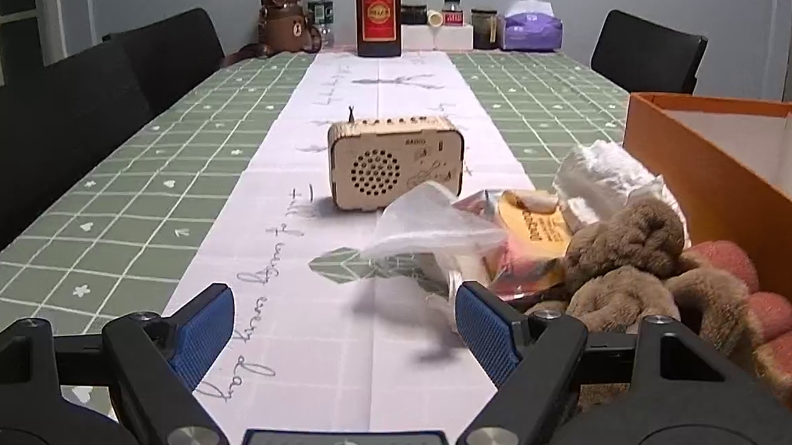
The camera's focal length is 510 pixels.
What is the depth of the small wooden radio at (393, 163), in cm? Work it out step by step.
Actual size ~ 11.5 cm
Edge pixels: (331, 167), (462, 159)
Size in pixels = sqrt((462 - 331)**2 + (167 - 159)**2) = 131 px
Depth = focal length * actual size / size in pixels = 510 * 11.5 / 131 = 44.8 cm
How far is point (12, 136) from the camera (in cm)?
46.6
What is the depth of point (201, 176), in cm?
53.2
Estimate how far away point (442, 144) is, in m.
0.432
